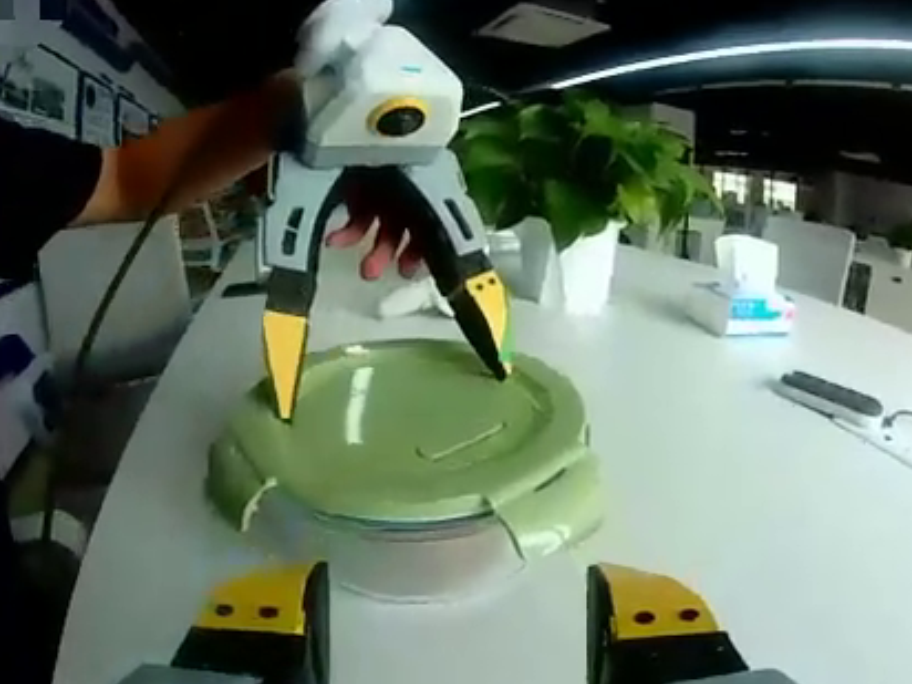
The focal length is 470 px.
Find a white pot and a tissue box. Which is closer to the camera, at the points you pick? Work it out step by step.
White pot: at (570, 280), depth ≈ 65.6 cm
Tissue box: at (729, 313), depth ≈ 54.2 cm
Depths: 54.2 < 65.6
Closer: tissue box
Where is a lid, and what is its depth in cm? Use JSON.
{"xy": [403, 434], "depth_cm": 20.1}
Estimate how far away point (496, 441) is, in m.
0.196
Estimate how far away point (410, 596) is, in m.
0.184
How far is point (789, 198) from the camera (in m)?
4.456
